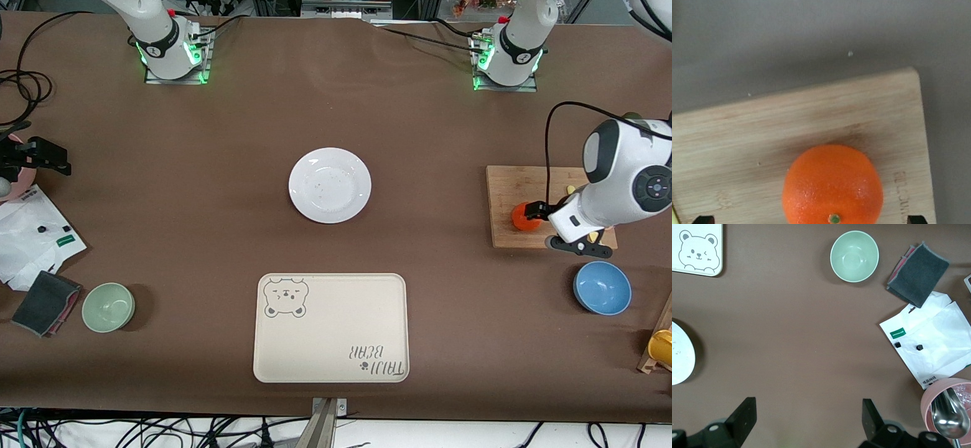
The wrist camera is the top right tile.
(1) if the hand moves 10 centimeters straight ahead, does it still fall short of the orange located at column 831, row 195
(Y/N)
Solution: N
